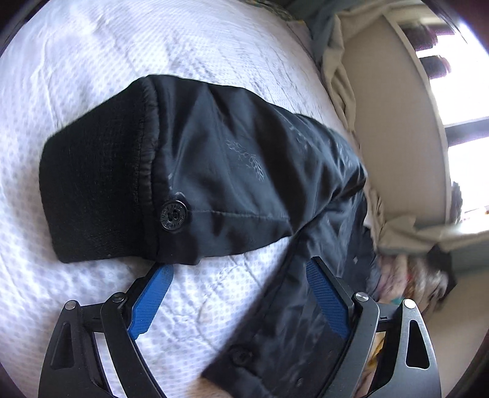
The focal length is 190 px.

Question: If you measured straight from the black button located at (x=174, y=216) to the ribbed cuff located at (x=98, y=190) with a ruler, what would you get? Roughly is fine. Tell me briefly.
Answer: Around 0.04 m.

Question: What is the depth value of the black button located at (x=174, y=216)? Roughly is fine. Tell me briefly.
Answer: Close to 0.08 m.

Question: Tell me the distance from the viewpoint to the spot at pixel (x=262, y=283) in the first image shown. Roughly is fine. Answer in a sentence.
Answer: That's 0.16 m.

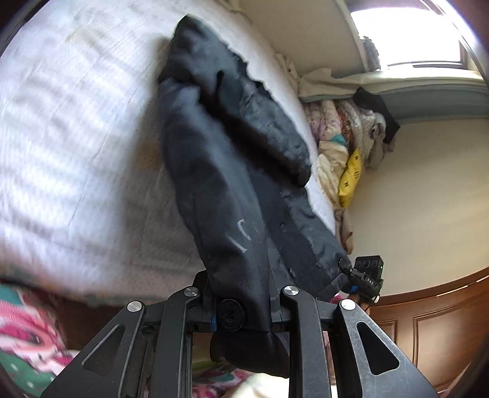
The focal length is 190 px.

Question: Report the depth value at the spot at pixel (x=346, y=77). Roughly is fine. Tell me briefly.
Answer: Close to 0.80 m.

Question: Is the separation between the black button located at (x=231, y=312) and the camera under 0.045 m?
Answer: nope

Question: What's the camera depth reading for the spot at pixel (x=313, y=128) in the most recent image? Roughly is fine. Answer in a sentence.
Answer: It's roughly 0.93 m from the lens.

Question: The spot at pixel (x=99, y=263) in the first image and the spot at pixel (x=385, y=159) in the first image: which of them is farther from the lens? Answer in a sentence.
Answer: The spot at pixel (x=385, y=159) in the first image lies farther out.

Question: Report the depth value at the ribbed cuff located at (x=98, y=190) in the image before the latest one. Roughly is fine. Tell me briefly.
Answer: 0.07 m.

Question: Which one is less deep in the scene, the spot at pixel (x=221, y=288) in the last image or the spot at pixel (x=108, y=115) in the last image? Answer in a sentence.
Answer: It's the spot at pixel (x=221, y=288) in the last image.

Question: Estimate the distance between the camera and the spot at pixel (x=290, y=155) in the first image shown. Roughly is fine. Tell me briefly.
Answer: Roughly 0.14 m from the viewpoint.

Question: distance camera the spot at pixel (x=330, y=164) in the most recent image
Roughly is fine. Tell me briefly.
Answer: 0.92 m from the camera.

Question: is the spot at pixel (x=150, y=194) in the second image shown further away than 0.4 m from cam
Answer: nope

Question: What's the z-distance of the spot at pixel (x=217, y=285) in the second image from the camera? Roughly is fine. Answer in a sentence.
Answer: It's roughly 0.08 m from the lens.

